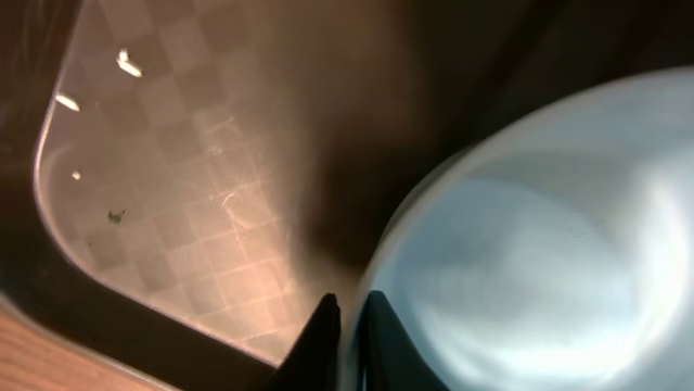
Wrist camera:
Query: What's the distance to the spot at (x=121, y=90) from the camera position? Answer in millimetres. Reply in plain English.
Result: The camera is separated from the spot at (x=121, y=90) by 102 mm.
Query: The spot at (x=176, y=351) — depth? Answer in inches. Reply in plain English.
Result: The spot at (x=176, y=351) sits 4.6 in from the camera.
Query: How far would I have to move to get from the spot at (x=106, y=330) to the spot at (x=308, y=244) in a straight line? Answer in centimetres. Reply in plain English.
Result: The 3D distance between the spot at (x=106, y=330) and the spot at (x=308, y=244) comes to 7.1 cm.
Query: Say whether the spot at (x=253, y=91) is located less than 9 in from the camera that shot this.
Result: Yes.
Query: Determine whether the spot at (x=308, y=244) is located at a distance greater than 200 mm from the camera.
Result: No.
